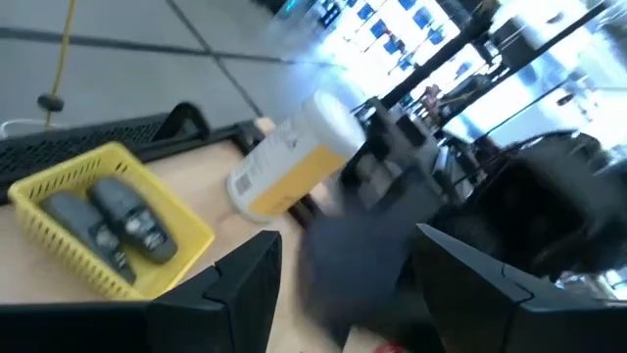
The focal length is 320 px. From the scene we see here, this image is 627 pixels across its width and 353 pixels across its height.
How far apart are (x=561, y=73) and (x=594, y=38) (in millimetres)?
361

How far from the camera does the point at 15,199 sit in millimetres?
251

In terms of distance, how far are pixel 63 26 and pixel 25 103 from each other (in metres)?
0.617

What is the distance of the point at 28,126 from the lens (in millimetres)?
1182

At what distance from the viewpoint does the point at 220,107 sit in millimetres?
2204

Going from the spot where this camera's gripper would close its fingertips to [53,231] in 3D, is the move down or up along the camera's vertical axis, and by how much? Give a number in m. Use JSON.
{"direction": "down", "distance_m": 0.024}

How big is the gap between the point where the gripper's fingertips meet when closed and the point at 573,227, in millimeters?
111

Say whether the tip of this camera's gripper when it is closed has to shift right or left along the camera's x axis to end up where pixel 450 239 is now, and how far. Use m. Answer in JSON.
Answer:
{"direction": "right", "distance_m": 0.029}

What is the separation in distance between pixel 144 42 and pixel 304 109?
205.8 cm

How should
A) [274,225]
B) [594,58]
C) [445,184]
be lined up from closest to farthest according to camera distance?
[274,225]
[445,184]
[594,58]

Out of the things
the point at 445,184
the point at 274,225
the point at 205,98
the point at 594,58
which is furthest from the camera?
the point at 594,58

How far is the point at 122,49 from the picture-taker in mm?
1818

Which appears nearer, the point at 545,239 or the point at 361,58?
the point at 545,239

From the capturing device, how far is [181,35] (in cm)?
239.8

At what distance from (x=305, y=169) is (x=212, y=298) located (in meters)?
0.387

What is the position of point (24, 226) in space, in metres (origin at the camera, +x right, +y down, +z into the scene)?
(-0.257, 0.042, 0.278)

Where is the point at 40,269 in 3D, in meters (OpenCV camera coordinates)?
(-0.246, 0.080, 0.280)

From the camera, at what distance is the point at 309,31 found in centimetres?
518.3

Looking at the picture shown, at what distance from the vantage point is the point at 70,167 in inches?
11.62

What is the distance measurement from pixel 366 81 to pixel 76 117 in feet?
13.017

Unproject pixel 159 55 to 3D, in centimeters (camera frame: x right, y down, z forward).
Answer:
(-101.9, -80.8, 204.5)

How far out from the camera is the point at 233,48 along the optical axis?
292.1 cm

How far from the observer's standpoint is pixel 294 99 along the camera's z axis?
10.702 feet

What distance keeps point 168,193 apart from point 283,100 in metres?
2.799

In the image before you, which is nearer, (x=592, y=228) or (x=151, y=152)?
(x=592, y=228)

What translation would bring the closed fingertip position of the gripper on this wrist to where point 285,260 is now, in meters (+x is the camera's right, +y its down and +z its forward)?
(-0.060, 0.112, 0.407)

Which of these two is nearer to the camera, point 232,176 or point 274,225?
point 232,176
